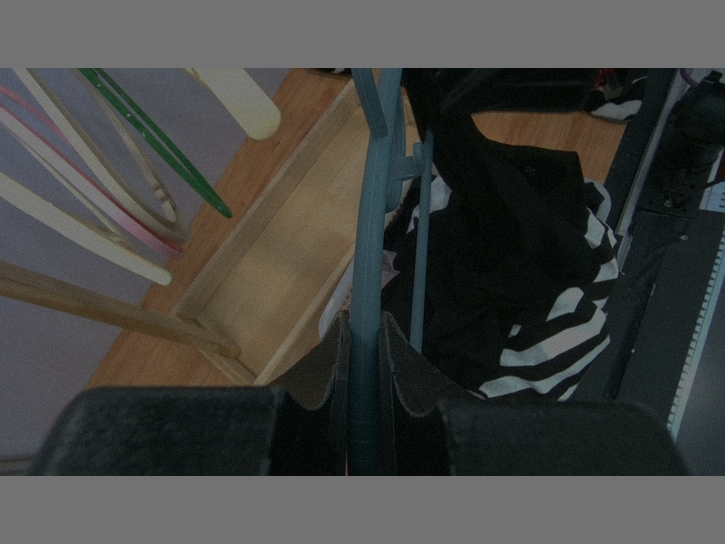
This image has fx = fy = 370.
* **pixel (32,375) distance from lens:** 616mm
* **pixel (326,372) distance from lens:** 85mm
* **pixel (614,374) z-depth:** 466mm
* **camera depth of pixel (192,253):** 744mm
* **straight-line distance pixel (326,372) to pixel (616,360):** 517mm
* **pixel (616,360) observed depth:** 472mm
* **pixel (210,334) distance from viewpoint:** 581mm
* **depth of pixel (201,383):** 631mm
